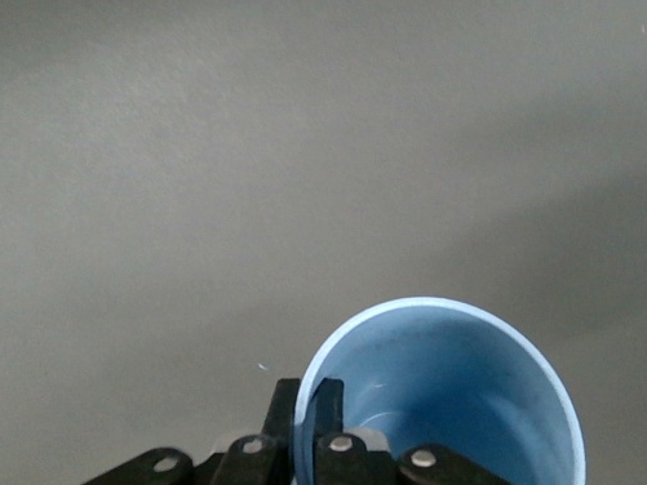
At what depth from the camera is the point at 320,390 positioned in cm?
15.2

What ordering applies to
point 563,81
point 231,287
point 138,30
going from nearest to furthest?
1. point 563,81
2. point 138,30
3. point 231,287

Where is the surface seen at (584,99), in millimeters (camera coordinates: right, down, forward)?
(177, -97, 331)

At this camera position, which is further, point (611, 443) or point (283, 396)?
point (611, 443)

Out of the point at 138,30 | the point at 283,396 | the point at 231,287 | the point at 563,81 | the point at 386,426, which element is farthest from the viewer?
the point at 231,287

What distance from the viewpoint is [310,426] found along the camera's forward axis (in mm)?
142

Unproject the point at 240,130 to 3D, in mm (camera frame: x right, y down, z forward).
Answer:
(-59, -81, 363)

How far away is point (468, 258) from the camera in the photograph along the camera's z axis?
0.370 metres

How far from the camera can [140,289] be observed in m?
0.407

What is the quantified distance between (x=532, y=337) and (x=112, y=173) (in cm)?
34.5

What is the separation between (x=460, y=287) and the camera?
0.377 m

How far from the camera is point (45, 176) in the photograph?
389mm

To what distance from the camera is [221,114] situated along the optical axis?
36.1 centimetres

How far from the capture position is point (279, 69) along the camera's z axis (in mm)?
348

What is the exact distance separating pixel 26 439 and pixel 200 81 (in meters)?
0.360

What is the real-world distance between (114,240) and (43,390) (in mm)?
160

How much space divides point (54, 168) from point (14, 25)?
0.336ft

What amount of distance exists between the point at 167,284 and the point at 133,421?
5.35 inches

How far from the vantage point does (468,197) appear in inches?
14.09

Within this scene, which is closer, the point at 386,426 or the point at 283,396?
the point at 283,396

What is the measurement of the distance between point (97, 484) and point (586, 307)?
36.1 centimetres

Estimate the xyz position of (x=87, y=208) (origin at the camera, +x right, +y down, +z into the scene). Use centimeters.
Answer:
(-18.2, -2.6, 39.2)

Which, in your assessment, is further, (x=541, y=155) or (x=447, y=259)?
(x=447, y=259)
